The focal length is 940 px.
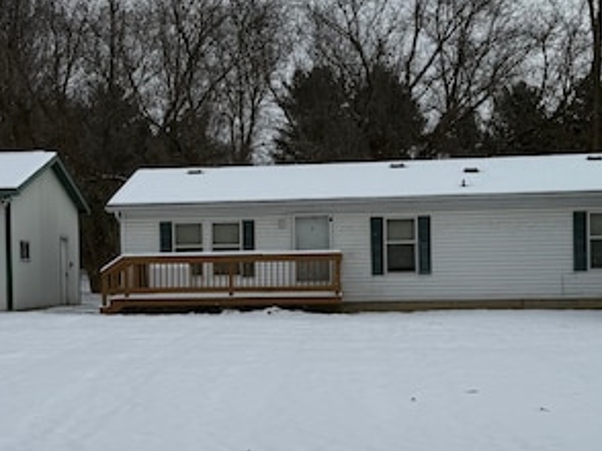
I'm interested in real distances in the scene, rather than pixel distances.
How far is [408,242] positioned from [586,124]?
15.4 metres

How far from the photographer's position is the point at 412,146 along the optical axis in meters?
35.8

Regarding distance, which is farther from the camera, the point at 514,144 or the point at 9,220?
the point at 514,144

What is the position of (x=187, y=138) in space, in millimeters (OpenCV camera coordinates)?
(-4270, -3253, 35084)

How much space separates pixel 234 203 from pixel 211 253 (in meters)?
1.23

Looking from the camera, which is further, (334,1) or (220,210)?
(334,1)

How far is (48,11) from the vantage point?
3536 centimetres

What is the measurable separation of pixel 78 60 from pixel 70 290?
1280cm

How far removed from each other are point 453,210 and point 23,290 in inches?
395

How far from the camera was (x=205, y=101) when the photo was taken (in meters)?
35.7

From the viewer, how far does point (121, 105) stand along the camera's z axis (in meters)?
34.5

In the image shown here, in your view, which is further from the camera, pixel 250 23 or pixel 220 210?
pixel 250 23

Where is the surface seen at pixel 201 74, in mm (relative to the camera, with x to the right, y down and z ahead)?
(-3774, -5673, 35590)

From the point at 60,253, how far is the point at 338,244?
8.42m

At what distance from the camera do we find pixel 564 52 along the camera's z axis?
35.2 metres

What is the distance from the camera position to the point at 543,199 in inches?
814

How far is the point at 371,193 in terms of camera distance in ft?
68.9

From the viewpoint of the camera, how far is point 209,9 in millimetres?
35296

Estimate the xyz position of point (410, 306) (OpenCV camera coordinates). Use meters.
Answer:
(2.40, 1.79, 20.81)

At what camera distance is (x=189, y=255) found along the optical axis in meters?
20.4

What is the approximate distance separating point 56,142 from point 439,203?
1787cm
